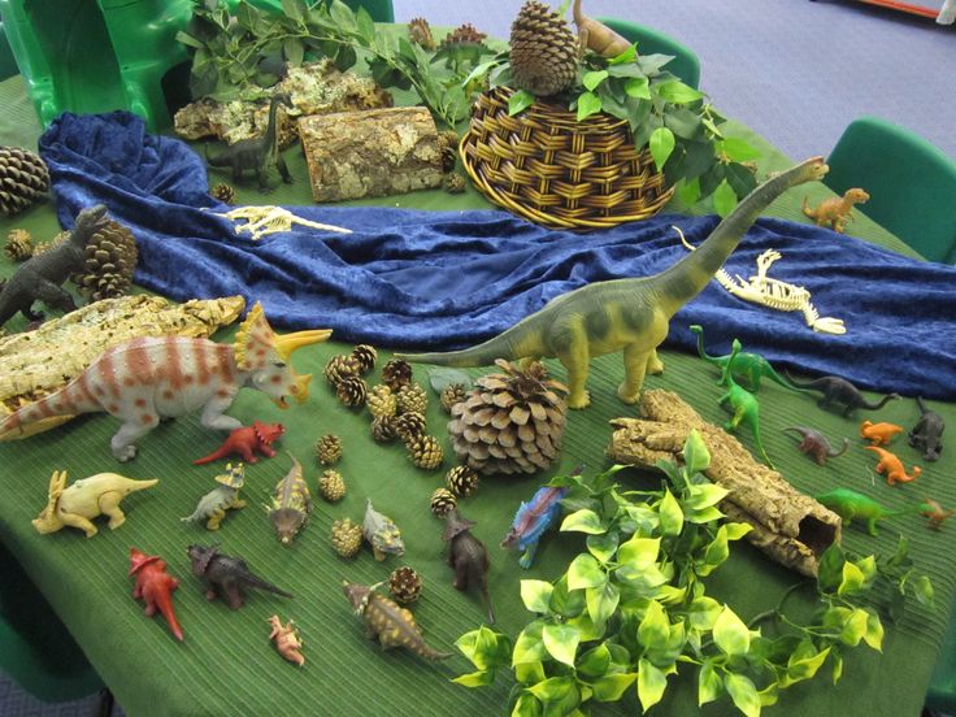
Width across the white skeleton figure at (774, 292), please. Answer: In reality, the white skeleton figure at (774, 292) is 2.3 in wide.
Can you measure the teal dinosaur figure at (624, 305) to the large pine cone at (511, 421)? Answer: The direct distance between the teal dinosaur figure at (624, 305) and the large pine cone at (511, 421) works out to 5.8 in.
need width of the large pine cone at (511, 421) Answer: A gripper closing on the large pine cone at (511, 421) needs an opening of about 4.5 in.
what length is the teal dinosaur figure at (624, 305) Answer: The longest visible dimension of the teal dinosaur figure at (624, 305) is 16.6 in.
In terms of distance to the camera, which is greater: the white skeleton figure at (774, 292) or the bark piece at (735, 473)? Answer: Of the white skeleton figure at (774, 292) and the bark piece at (735, 473), the camera is farther from the white skeleton figure.
